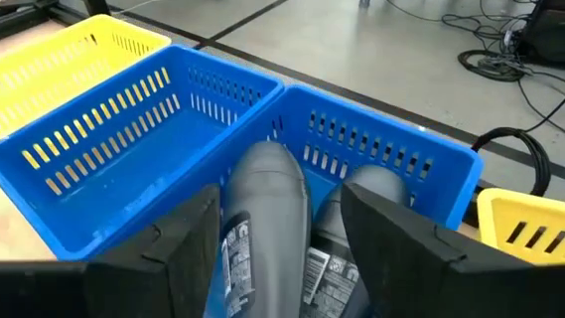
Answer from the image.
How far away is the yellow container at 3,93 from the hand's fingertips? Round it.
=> I'd put it at 28 cm.
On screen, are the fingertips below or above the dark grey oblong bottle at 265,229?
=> In the image, the fingertips are above the dark grey oblong bottle at 265,229.
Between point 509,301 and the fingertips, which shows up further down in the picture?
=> In the picture, point 509,301 appears further down.
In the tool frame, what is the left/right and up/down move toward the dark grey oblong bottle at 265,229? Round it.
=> Correction is 0 cm left and 2 cm down.
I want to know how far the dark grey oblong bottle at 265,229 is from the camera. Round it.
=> The depth is 13 cm.
